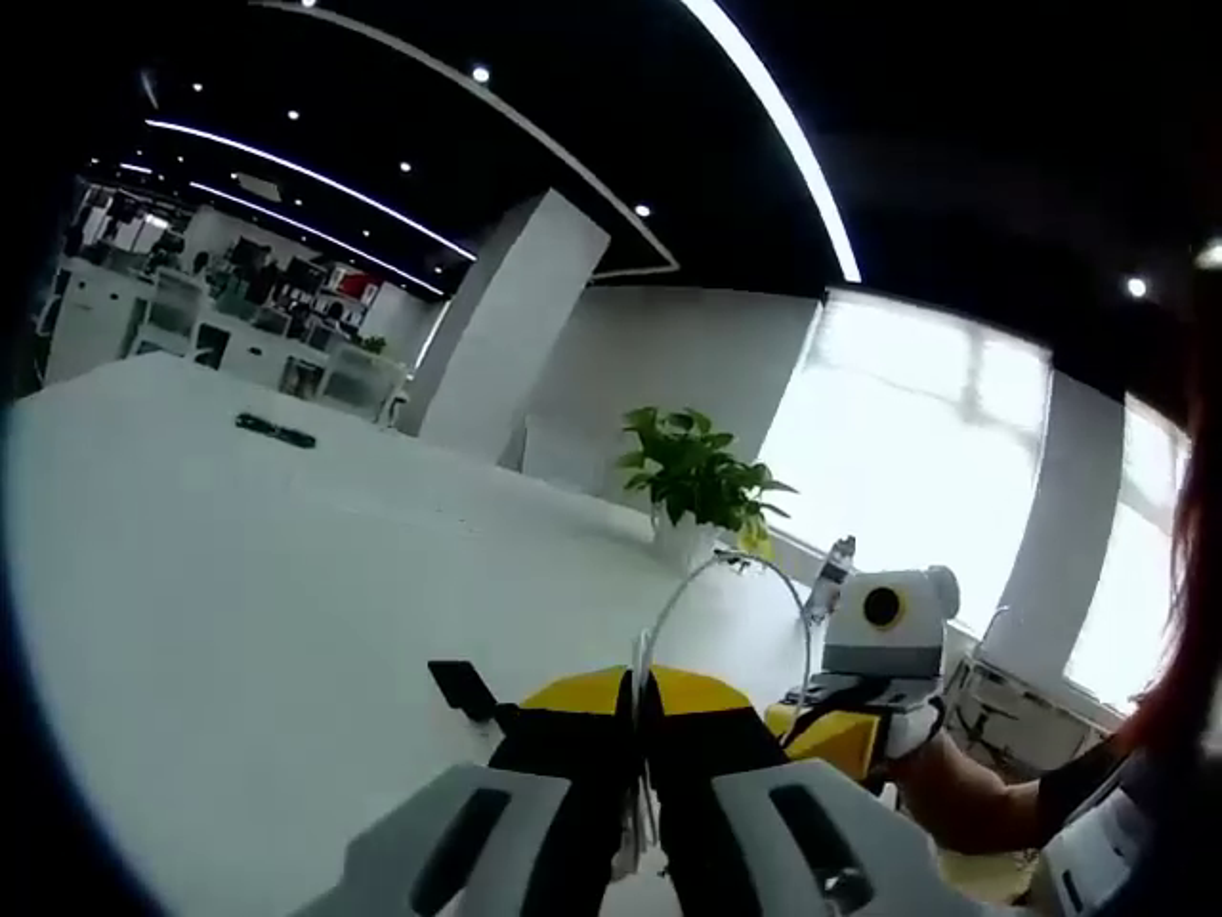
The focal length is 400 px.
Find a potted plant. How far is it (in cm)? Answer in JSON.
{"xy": [707, 491], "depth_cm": 85.8}
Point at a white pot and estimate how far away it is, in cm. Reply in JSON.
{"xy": [680, 545], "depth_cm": 89.0}
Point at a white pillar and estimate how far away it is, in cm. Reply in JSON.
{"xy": [510, 306], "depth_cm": 257.3}
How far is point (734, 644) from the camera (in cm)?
55.4
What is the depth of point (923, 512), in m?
1.794
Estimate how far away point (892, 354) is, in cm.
206.5
